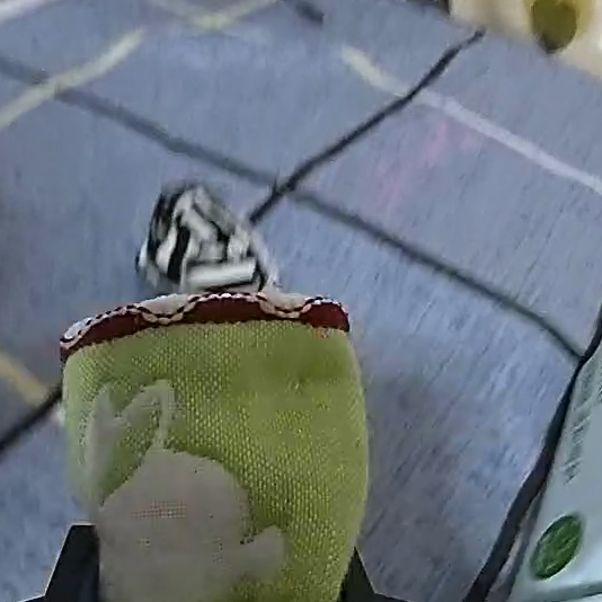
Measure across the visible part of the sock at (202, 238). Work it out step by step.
Real size ≈ 4.9 cm
Endpoints: (142, 242), (260, 236)
Size in pixels = √((260 - 142)² + (242 - 236)²) = 118 px
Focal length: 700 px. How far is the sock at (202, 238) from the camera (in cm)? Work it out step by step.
Depth = focal length · real size / size in pixels = 700 · 4.9 / 118 = 29.1 cm
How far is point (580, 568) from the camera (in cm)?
17.3
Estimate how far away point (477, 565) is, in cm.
21.6
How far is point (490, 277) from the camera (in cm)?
30.2
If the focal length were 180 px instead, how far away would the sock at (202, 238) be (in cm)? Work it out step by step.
Depth = focal length · real size / size in pixels = 180 · 4.9 / 118 = 7.5 cm
